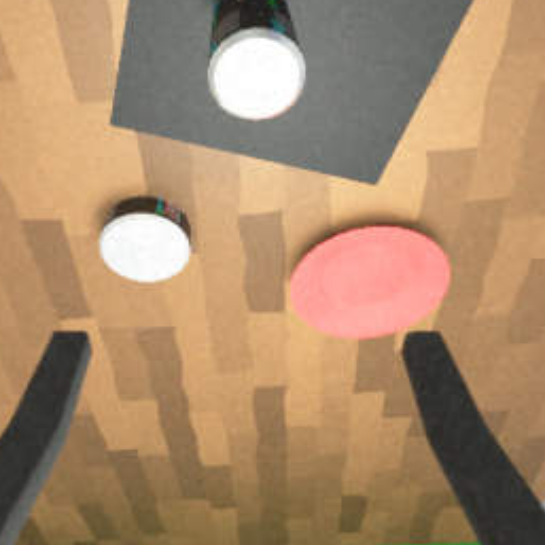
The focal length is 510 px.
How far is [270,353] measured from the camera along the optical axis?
655 millimetres

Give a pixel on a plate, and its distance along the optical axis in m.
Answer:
(370, 283), 0.571 m

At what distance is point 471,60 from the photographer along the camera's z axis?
39.8 cm

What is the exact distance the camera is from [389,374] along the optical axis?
699mm

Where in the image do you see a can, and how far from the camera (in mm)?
[253,47], 247 mm

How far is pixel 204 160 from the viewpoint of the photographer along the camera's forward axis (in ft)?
1.474

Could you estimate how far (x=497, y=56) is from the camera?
397 millimetres
